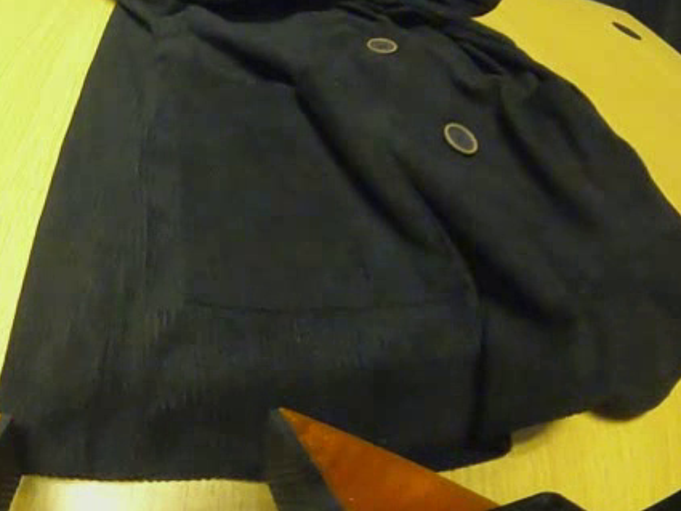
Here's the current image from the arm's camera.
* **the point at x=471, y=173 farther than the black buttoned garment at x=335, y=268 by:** 0.050 m
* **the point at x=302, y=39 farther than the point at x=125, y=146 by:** 0.093 m
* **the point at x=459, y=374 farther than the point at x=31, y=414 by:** 0.046 m
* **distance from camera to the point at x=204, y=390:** 0.144 m
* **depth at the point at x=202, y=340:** 0.154 m
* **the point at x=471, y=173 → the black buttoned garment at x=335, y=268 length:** 0.096 m
